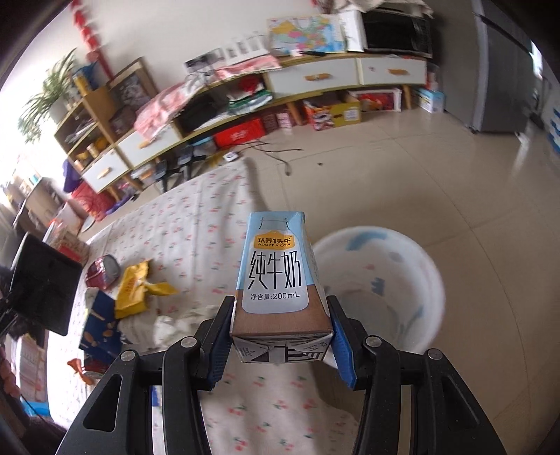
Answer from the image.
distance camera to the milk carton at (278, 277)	4.3 inches
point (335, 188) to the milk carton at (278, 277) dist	28.1 inches
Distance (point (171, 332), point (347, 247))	9.7 inches
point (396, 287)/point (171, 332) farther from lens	Point (396, 287)
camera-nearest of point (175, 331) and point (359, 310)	Point (175, 331)
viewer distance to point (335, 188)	29.7 inches
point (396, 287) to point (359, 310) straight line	3.8 inches
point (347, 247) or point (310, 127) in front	Point (347, 247)
